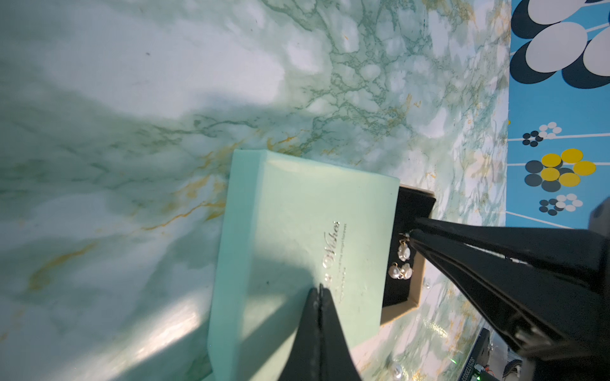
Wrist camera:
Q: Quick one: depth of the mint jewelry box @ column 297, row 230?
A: around 90 millimeters
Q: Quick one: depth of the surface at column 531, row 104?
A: around 445 millimeters
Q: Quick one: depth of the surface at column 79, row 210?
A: around 75 millimeters
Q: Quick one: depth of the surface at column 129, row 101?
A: around 80 millimeters
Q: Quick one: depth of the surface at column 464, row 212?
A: around 312 millimeters
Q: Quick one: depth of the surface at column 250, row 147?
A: around 110 millimeters
